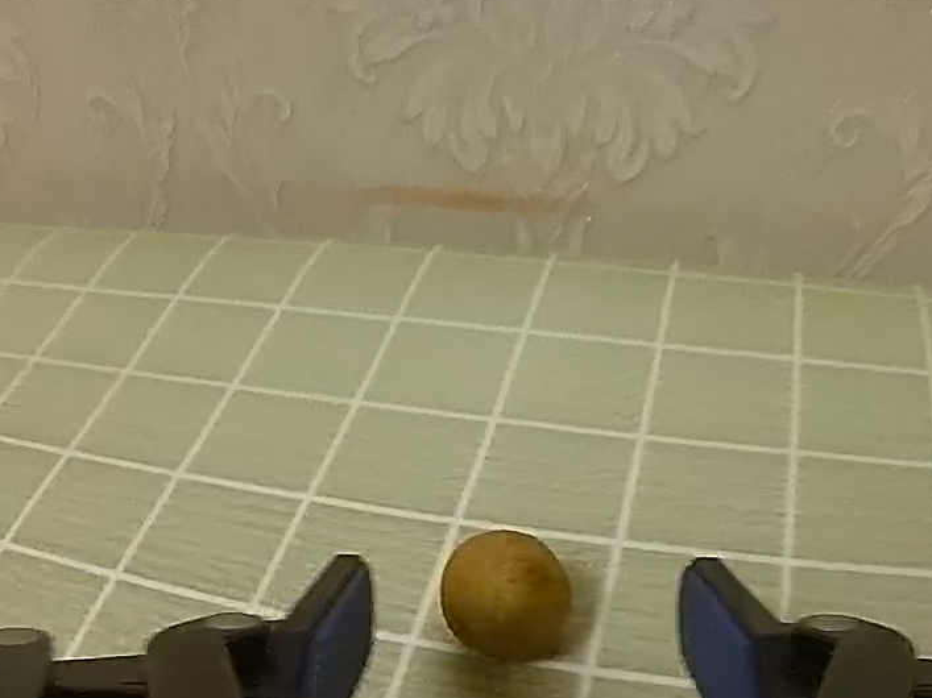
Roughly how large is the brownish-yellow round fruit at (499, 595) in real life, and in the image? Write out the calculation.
Real size ≈ 2.5 cm
Endpoints: (440, 595), (570, 595)
Size in pixels = 570 − 440 = 130 px
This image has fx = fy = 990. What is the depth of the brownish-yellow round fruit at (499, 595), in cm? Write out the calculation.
Distance from the camera = focal length × real size / size in pixels = 990 × 2.5 / 130 = 19.0 cm
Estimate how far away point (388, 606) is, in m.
0.207
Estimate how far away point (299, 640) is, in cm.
9.9
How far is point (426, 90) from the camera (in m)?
0.307
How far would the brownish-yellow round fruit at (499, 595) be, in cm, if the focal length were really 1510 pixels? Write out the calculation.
Distance from the camera = focal length × real size / size in pixels = 1510 × 2.5 / 130 = 29.0 cm
